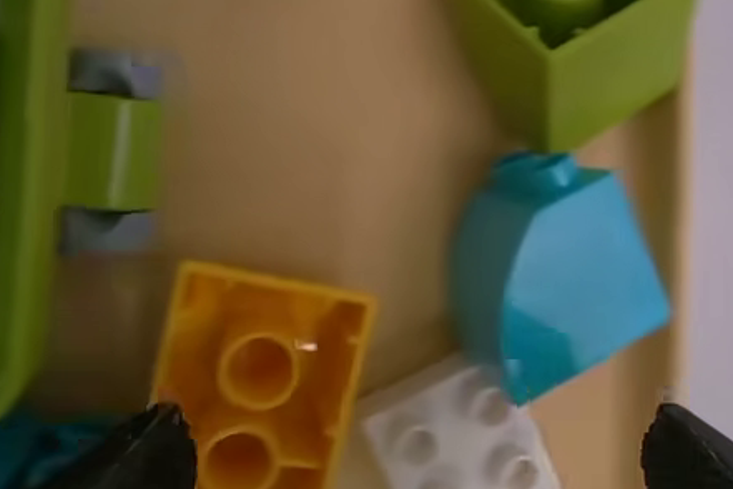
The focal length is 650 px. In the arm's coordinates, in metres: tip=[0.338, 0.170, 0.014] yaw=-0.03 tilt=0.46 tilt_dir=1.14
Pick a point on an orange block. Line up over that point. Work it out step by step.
Orange block: at (261, 353)
Where the gripper would land: (377, 366)
Gap right in the image ≈ -0.022 m
Gap up in the image ≈ 0.009 m
Image right, in the arm's axes = (cos(yaw), sin(yaw)) = (cos(-0.03), sin(-0.03)) = (1.000, -0.030)
Image up, in the arm's axes = (-sin(yaw), cos(yaw)) = (0.030, 1.000)
Move = gap right × image right + gap up × image up = -0.022 × (1.000, -0.030) + 0.009 × (0.030, 1.000) = (-0.022, 0.010) m
Goal = tip + move = (0.338, 0.170) + (-0.022, 0.010) = (0.316, 0.180) m
Length of the move = √((-0.022)² + 0.010²) = 0.024 m
Lined up already (within 0.02 m)? 0.024 ≥ 0.02, so no
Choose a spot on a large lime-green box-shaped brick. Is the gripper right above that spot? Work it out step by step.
Large lime-green box-shaped brick: at (572, 9)
Where the gripper would land: (377, 366)
Gap right in the image ≈ 0.031 m
Gap up in the image ≈ 0.068 m
Image right, in the arm's axes = (cos(yaw), sin(yaw)) = (cos(-0.03), sin(-0.03)) = (1.000, -0.030)
Image up, in the arm's axes = (-sin(yaw), cos(yaw)) = (0.030, 1.000)
Move = gap right × image right + gap up × image up = 0.031 × (1.000, -0.030) + 0.068 × (0.030, 1.000) = (0.033, 0.067) m
Goal = tip + move = (0.338, 0.170) + (0.033, 0.067) = (0.371, 0.237) m
Length of the move = √(0.033² + 0.067²) = 0.075 m
Lined up (within 0.02 m)? 0.075 ≥ 0.02, so no
